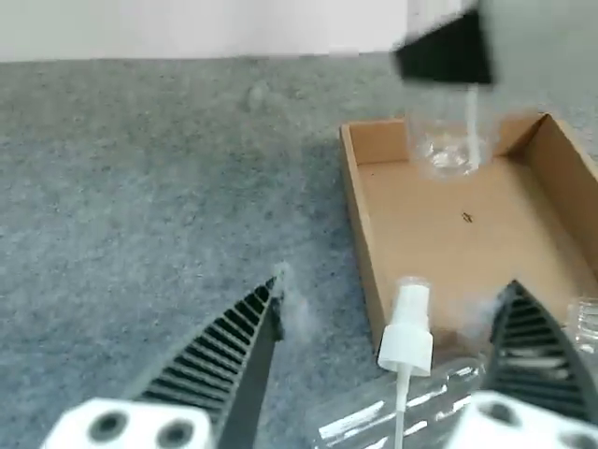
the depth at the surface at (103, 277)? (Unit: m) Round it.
0.27
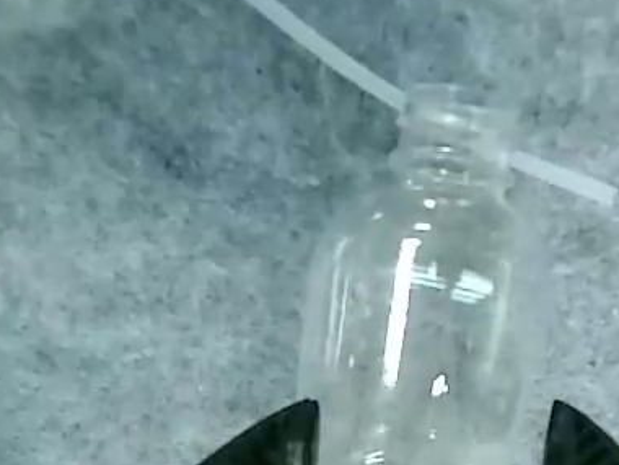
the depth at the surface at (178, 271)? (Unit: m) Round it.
0.15
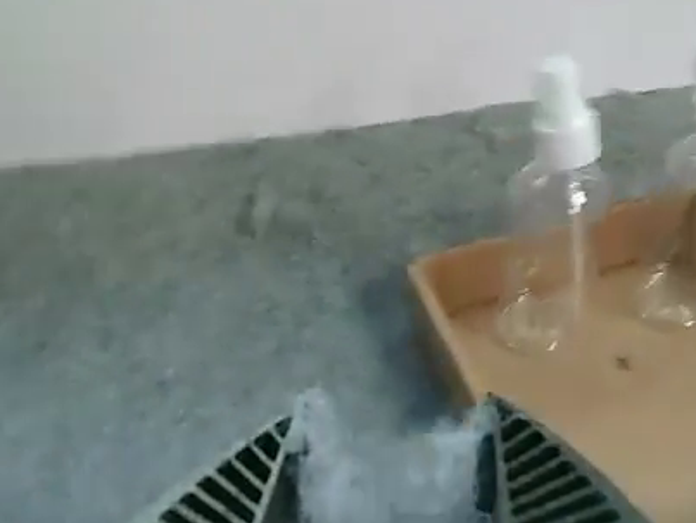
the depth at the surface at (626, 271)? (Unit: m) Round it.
0.39
